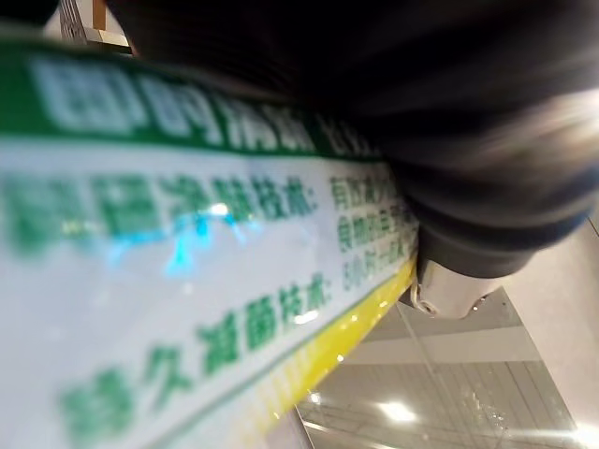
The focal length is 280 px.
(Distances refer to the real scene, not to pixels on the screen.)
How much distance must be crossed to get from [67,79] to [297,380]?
0.067 meters

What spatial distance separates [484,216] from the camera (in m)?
0.068

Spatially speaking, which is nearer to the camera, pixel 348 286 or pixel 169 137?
pixel 169 137

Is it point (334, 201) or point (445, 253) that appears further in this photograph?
point (445, 253)

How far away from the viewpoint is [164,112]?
0.045 m

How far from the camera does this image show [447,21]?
43 millimetres

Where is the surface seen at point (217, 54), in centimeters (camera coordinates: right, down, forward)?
(-2.0, -3.9, 6.1)

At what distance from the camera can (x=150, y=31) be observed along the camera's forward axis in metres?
0.061

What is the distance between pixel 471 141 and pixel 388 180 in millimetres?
22

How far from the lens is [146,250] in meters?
0.043

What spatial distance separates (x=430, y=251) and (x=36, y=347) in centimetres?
9.2

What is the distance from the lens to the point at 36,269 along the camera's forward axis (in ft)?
0.120

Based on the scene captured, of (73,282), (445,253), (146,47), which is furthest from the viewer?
(445,253)

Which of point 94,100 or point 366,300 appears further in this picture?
point 366,300

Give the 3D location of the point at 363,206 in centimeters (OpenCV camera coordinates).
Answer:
(1.4, -0.7, 7.0)

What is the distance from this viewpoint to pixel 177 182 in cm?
4.5

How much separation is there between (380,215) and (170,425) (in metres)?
0.061

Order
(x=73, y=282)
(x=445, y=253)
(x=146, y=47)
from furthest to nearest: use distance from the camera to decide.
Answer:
(x=445, y=253), (x=146, y=47), (x=73, y=282)

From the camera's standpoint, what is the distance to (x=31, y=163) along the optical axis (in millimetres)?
36

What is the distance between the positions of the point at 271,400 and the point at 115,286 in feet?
0.129

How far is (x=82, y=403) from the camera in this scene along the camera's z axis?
0.039m

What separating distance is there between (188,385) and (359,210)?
0.050 m

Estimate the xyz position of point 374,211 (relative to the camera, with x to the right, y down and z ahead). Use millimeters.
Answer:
(17, -5, 72)
